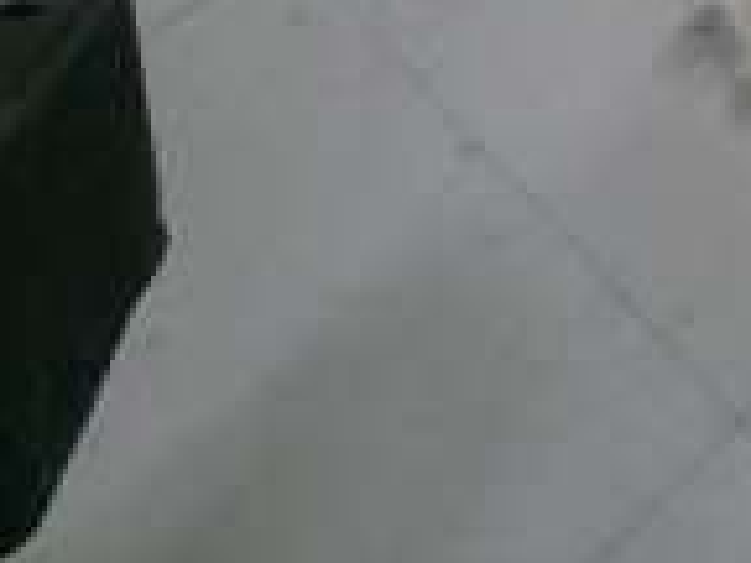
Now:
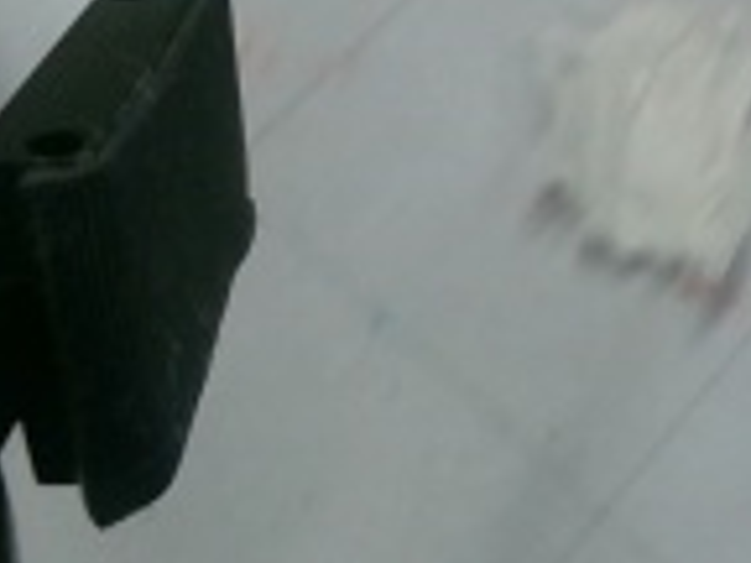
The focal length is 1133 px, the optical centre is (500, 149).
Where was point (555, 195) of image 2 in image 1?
[710, 26]
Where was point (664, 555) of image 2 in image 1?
out of view
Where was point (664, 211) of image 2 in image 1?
out of view
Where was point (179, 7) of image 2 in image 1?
on the gripper
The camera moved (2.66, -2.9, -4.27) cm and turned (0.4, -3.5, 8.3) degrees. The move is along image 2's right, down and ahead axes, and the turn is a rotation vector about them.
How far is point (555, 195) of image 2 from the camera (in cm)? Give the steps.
Match in image 1: (710, 26)
Lens distortion: small
Corrected for the turn = (710, 26) rotated by (-0.4, 3.5, -8.3) degrees = (762, -2)
Parallax in x = 762 - 555 = 207 px
Pixels from centre = 762 - 500 = 262 px
Depth = (focal length × move right - pixels from centre × move ahead) / parallax = (1133 × 2.66 - 262 × (-4.27)) / 207 = (3013.78 - (-1118.74)) / 207 = 4132.52 / 207 = 20.0 cm
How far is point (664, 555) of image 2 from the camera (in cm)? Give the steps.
Match in image 1: out of view, so can't triangulate
Estimated depth ≈ 17.6 cm
